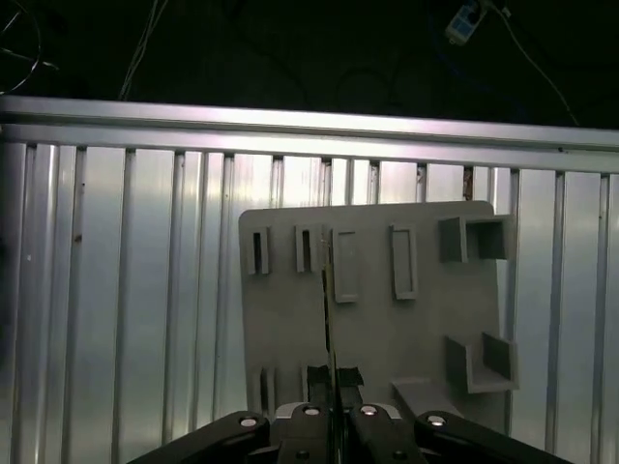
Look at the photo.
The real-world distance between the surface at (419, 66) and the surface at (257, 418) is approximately 123 centimetres.
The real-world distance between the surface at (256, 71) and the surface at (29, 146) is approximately 92 centimetres.
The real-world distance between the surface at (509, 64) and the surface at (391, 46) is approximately 37 centimetres.
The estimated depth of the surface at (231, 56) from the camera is 113 centimetres.
